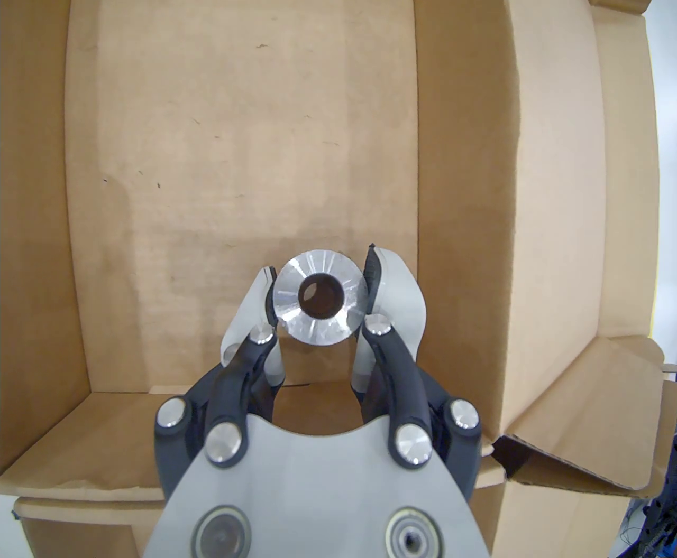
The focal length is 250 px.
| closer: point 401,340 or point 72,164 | Point 401,340. |
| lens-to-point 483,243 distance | 0.114 metres. |
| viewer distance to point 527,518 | 0.134 metres. |
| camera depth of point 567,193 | 0.128 metres. |
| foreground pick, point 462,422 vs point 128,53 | Point 462,422. |
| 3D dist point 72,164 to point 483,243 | 0.218 metres. |
